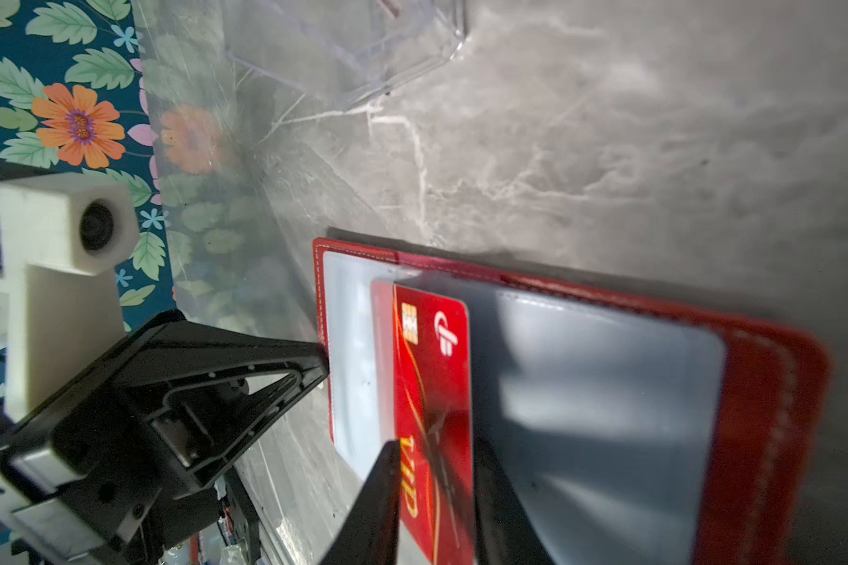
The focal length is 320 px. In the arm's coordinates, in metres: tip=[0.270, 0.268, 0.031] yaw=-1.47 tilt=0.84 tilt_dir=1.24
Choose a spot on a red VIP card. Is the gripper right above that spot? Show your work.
Red VIP card: at (433, 417)
Going straight down, the gripper lands at: (428, 457)
Error right in the picture: about 0.002 m
Error up in the picture: about 0.013 m
Picture right, in the arm's axes = (cos(yaw), sin(yaw)) = (cos(-1.47), sin(-1.47)) = (0.101, -0.995)
Picture up, in the arm's axes = (-sin(yaw), cos(yaw)) = (0.995, 0.101)
Move = error right * picture right + error up * picture up = 0.002 * (0.101, -0.995) + 0.013 * (0.995, 0.101) = (0.013, -0.001) m
Goal = tip + move = (0.270, 0.268) + (0.013, -0.001) = (0.283, 0.267) m
Distance to move = sqrt(0.013^2 + (-0.001)^2) = 0.013 m
Lined up (within 0.02 m)? 0.013 < 0.02, so yes
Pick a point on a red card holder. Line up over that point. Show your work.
Red card holder: at (777, 362)
Going straight down, the gripper lands at: (428, 457)
Error right in the picture: about 0.067 m
Error up in the picture: about 0.042 m
Picture right, in the arm's axes = (cos(yaw), sin(yaw)) = (cos(-1.47), sin(-1.47)) = (0.101, -0.995)
Picture up, in the arm's axes = (-sin(yaw), cos(yaw)) = (0.995, 0.101)
Move = error right * picture right + error up * picture up = 0.067 * (0.101, -0.995) + 0.042 * (0.995, 0.101) = (0.049, -0.062) m
Goal = tip + move = (0.270, 0.268) + (0.049, -0.062) = (0.319, 0.206) m
Distance to move = sqrt(0.049^2 + (-0.062)^2) = 0.079 m
Lined up before moving (within 0.02 m)? 0.079 >= 0.02, so no
